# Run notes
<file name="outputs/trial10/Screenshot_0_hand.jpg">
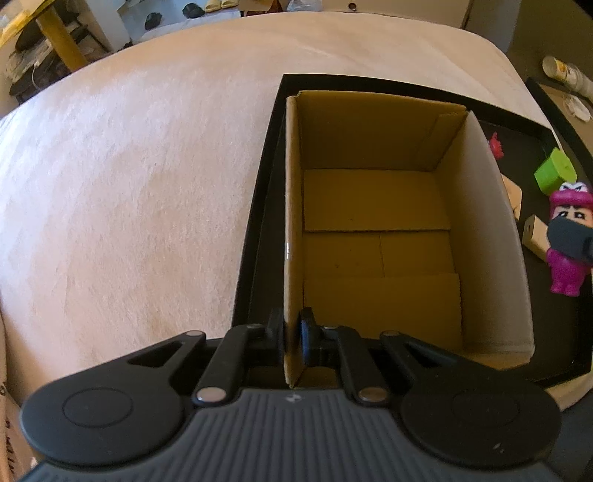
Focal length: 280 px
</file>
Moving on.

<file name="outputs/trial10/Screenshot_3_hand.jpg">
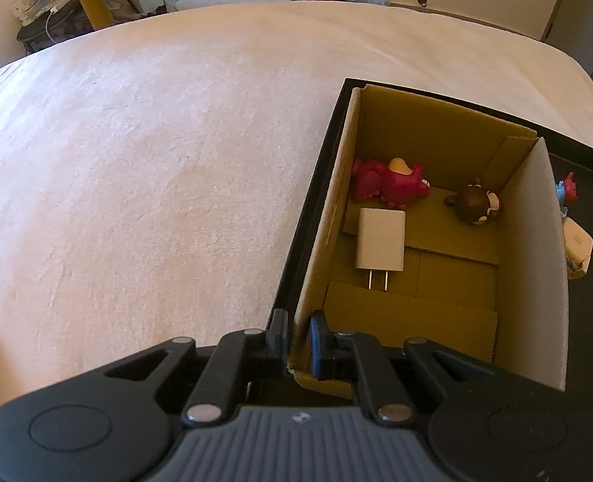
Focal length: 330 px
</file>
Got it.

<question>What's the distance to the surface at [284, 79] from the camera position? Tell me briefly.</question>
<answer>It's 0.355 meters away.</answer>
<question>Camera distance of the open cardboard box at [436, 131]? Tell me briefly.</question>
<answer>About 0.214 meters.</answer>
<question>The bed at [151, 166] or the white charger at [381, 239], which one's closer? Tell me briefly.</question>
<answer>The white charger sits closer.</answer>
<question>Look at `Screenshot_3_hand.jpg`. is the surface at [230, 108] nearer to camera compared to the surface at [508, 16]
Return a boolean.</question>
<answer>true</answer>
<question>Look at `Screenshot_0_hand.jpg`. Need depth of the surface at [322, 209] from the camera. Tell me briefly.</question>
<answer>The camera is 0.229 meters from the surface at [322, 209].</answer>
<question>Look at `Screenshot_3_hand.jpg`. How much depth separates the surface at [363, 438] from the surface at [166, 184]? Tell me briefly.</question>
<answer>The surface at [166, 184] is 0.246 meters farther back.</answer>
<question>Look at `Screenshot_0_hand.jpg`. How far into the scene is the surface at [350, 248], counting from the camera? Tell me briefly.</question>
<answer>0.220 meters.</answer>
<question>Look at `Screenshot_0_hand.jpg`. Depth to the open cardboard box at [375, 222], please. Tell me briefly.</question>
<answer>0.224 meters from the camera.</answer>
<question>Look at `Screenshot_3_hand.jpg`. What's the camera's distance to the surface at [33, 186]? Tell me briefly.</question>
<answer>About 0.326 meters.</answer>
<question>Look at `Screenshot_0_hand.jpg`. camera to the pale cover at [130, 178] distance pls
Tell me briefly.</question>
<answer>It's roughly 0.279 meters from the lens.</answer>
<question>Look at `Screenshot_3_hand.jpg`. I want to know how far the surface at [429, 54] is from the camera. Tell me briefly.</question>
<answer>About 0.365 meters.</answer>
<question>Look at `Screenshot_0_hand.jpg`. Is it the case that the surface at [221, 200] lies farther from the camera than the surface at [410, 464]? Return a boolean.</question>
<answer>true</answer>
